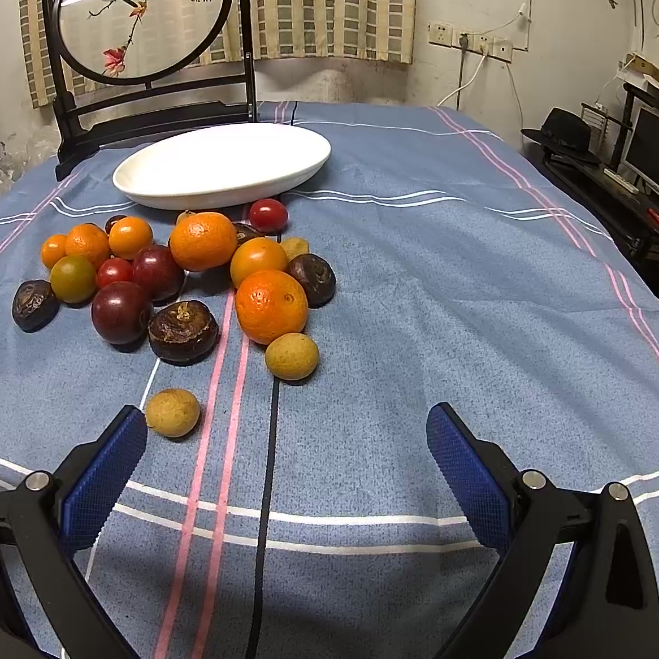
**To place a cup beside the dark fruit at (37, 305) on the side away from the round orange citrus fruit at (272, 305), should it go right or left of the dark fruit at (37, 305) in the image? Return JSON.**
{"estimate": "left"}

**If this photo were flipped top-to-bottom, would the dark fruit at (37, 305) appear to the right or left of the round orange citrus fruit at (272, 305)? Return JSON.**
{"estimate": "left"}

